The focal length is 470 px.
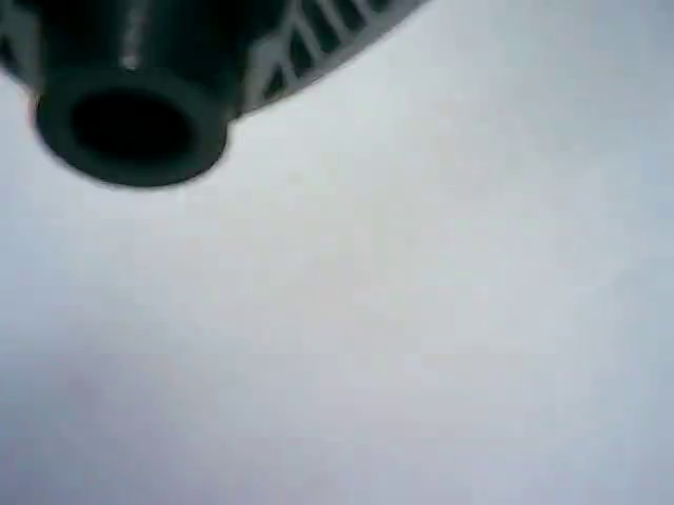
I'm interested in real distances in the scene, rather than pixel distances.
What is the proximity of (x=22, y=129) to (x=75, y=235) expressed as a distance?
0.041 metres

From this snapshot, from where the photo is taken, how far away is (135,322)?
0.197 metres

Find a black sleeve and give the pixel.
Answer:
[132, 125]

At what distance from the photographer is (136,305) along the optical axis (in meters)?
0.195

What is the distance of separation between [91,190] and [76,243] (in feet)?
0.073

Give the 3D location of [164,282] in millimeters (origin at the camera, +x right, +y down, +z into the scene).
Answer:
(-74, 12, 193)

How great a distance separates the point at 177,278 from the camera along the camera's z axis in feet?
0.633

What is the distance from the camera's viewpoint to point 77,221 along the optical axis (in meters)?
0.182

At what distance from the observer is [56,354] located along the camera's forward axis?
0.653 feet

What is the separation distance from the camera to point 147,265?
190 mm

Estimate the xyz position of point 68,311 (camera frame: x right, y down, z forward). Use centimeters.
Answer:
(-11.4, 2.4, 19.4)

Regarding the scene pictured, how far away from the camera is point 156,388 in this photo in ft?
0.682

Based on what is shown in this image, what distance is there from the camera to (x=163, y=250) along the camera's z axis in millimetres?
189

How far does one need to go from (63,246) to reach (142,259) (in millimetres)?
29
